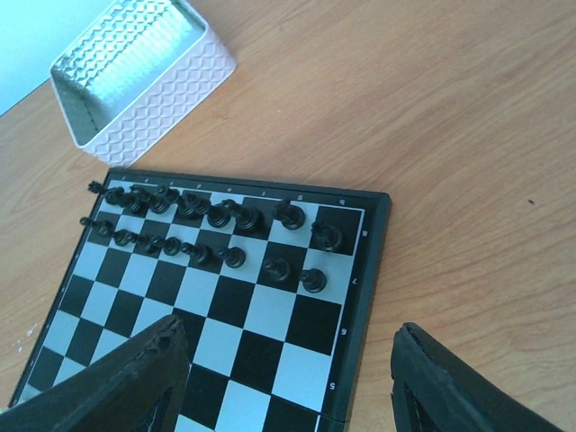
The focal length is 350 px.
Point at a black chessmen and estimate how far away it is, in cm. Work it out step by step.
Location: (291, 215)
Endpoints: (282, 223), (296, 206)
Size in pixels = √((296 - 282)² + (223 - 206)²) = 22 px
Real size ≈ 1.5 cm
Distance = focal length · real size / size in pixels = 350 · 1.5 / 22 = 23.9 cm
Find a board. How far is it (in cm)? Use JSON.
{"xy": [274, 346], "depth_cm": 22.7}
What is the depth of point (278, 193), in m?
0.266
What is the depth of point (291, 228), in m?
0.248
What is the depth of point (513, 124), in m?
0.233
